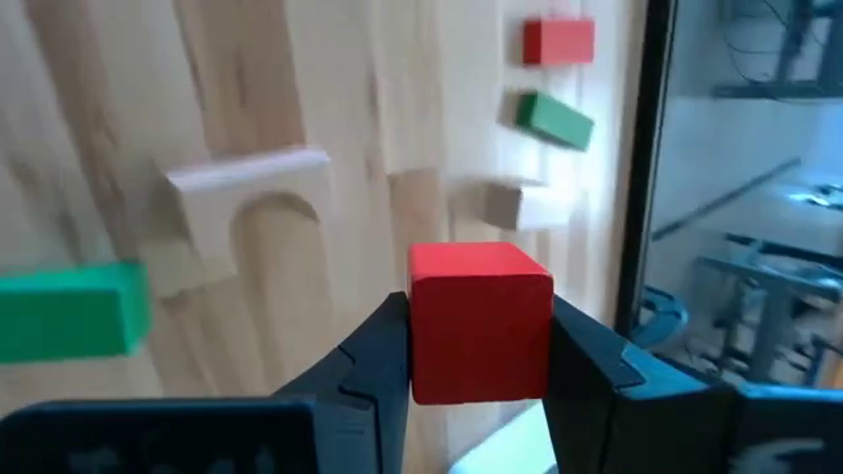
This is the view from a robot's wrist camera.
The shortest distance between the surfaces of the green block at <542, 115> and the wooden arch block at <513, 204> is 3.2 cm.
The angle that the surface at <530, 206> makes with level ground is 2 degrees.
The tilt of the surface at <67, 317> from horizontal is 21 degrees.
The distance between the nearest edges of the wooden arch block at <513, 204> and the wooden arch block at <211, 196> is 13.1 cm.
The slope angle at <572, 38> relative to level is 0 degrees.
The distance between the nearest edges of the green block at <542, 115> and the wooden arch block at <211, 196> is 15.4 cm.
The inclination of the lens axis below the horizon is 49 degrees.
